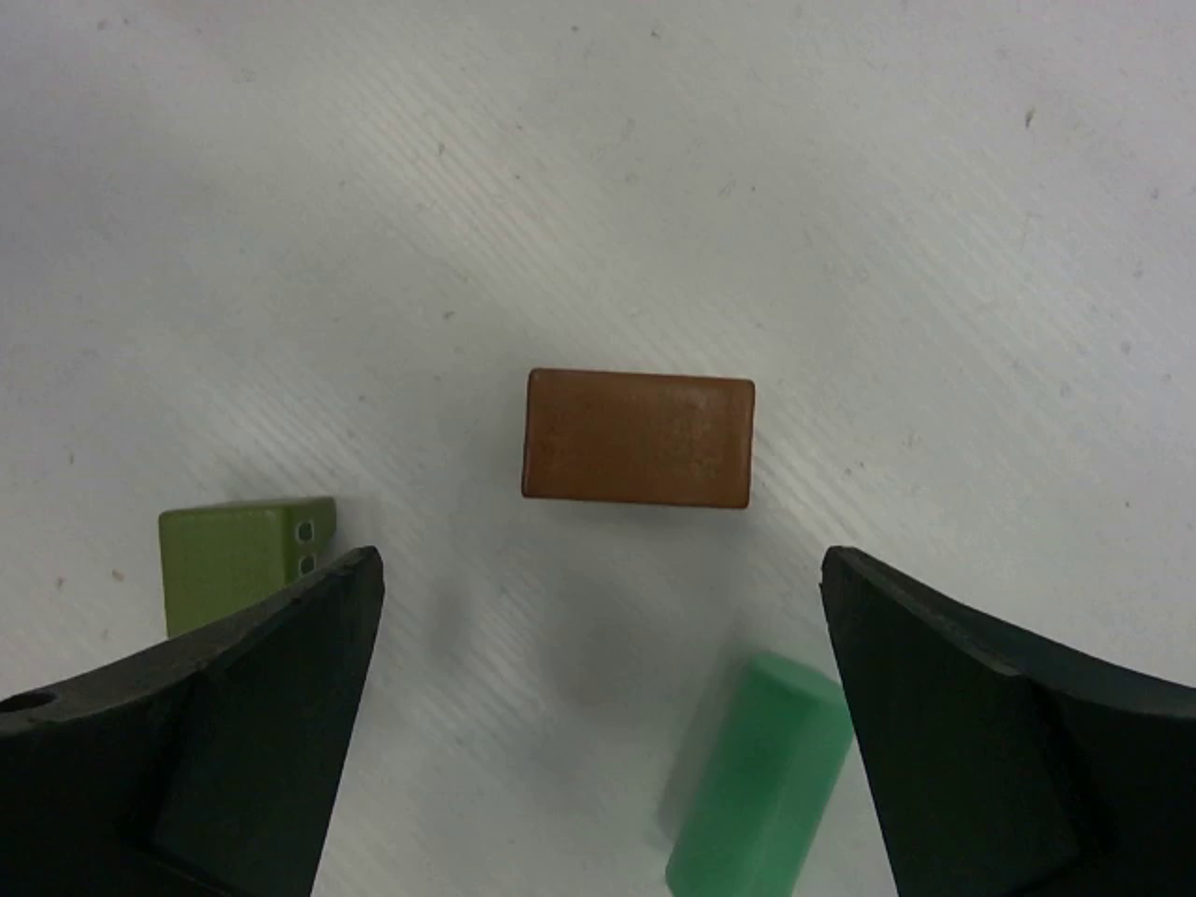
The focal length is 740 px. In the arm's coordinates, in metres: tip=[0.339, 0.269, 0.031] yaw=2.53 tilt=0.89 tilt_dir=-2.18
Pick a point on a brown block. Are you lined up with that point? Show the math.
Brown block: pixel (612, 438)
Spot straight below the gripper: (607, 532)
Error right in the picture ≈ 0.001 m
Error up in the picture ≈ 0.024 m
Picture right, in the arm's axes = (cos(yaw), sin(yaw)) = (cos(2.53), sin(2.53)) = (-0.819, 0.574)
Picture up, in the arm's axes = (-sin(yaw), cos(yaw)) = (-0.574, -0.819)
Move = error right * picture right + error up * picture up = 0.001 * (-0.819, 0.574) + 0.024 * (-0.574, -0.819) = (-0.015, -0.019) m
Goal = tip + move = (0.339, 0.269) + (-0.015, -0.019) = (0.324, 0.250) m
Length of the move = sqrt((-0.015)^2 + (-0.019)^2) = 0.024 m
Lined up (within 0.02 m)? 0.024 >= 0.02, so no
